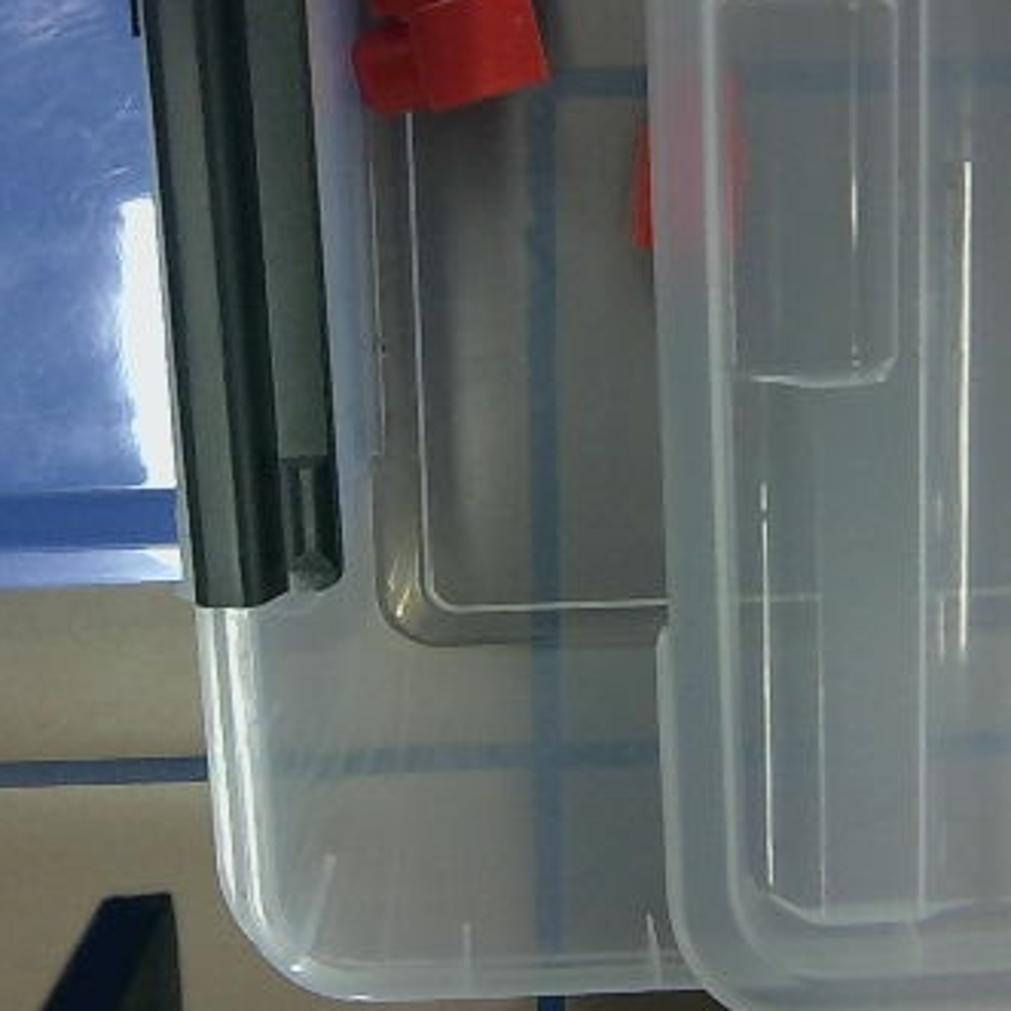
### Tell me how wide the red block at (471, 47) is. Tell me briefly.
Approximately 0.030 m.

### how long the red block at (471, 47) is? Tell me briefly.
0.055 m, roughly.

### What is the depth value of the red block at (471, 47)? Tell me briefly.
Close to 0.421 m.

